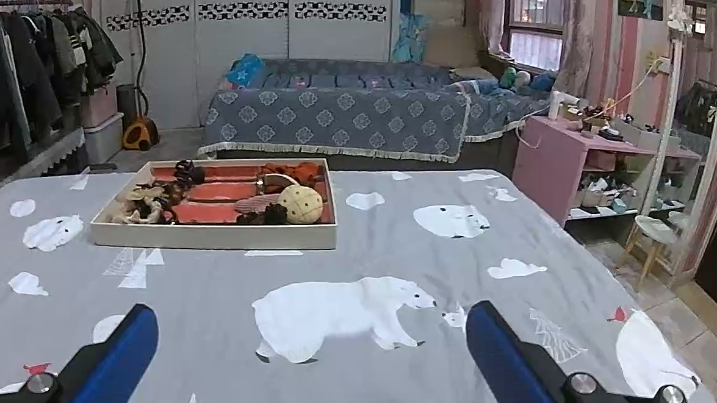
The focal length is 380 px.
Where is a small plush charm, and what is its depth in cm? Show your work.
Pixel: (303, 205)
Edges: (279, 204), (323, 204)
Apparent size = 323 - 279 = 44 px
Actual size ≈ 5.8 cm
Depth = focal length × actual size / apparent size = 380 × 5.8 / 44 = 50.1 cm
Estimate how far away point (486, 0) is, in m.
3.040
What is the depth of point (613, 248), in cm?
163.7
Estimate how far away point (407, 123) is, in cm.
178.6
